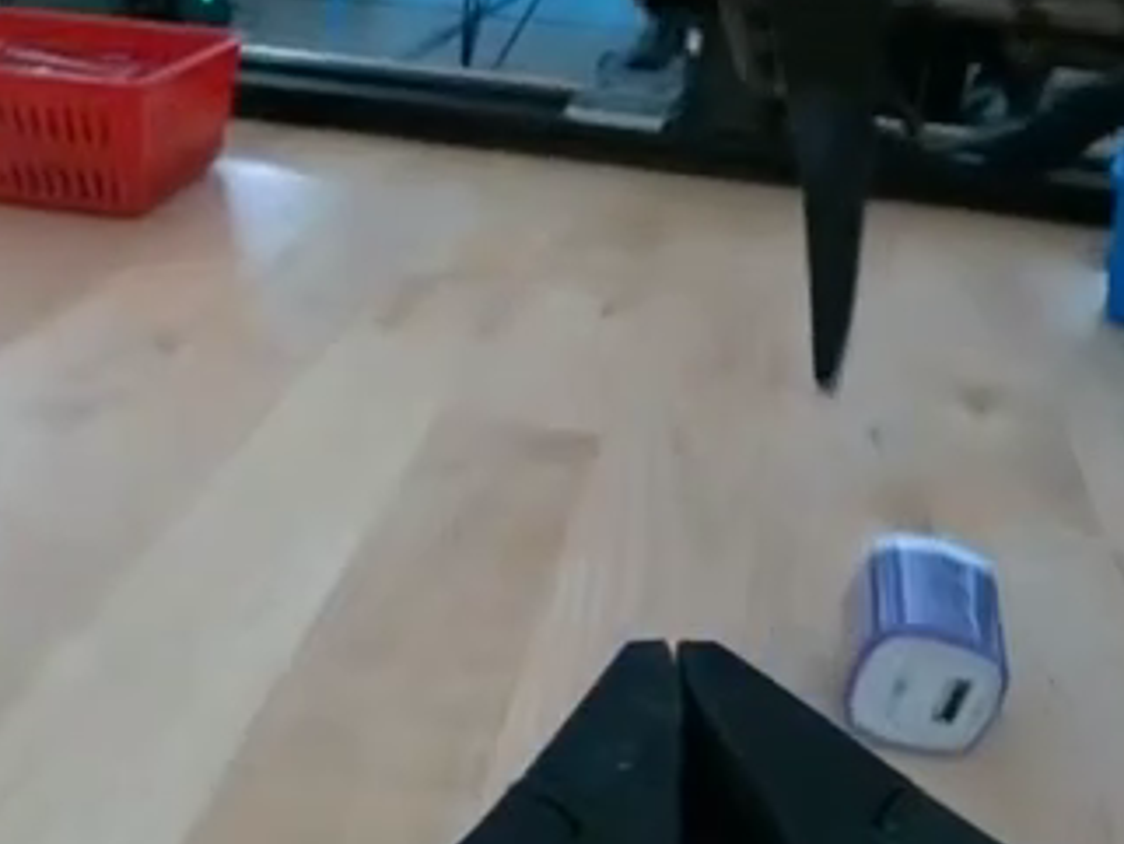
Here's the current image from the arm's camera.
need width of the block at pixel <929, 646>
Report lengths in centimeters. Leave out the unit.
2.9

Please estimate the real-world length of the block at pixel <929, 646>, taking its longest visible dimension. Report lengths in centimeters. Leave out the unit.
4.4

